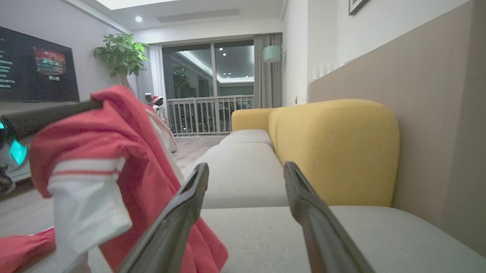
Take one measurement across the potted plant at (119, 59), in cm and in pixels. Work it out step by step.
Real span ≈ 68.1 cm
Edge pixels: (110, 72), (134, 41)
Span in the image = sqrt((134 - 110)^2 + (72 - 41)^2) = 39 px
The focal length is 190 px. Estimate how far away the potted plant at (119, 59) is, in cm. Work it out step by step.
Depth = focal length * real span / span in the image = 190 * 68.1 / 39 = 331.8 cm
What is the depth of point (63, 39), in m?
2.391
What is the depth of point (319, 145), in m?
0.638
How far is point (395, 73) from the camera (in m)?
0.650
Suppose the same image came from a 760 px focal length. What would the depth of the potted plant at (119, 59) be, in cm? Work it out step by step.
Depth = focal length * real span / span in the image = 760 * 68.1 / 39 = 1327.1 cm
